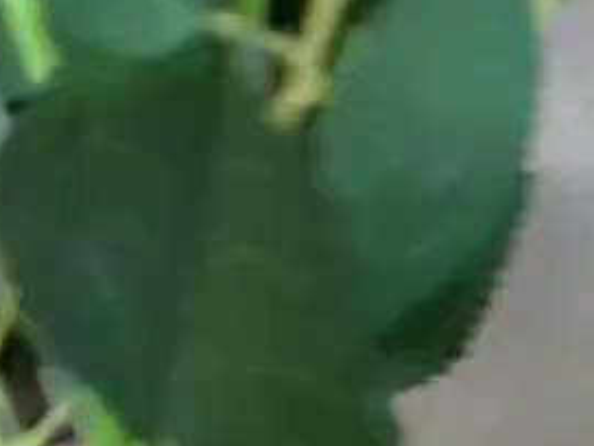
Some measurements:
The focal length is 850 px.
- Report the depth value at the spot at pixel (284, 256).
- 0.104 meters
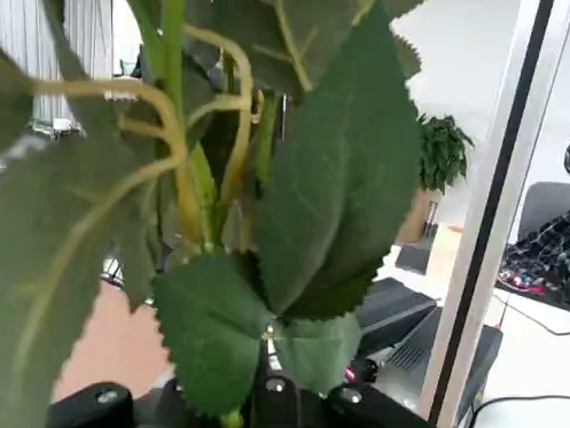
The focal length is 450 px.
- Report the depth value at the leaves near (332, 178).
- 0.081 meters
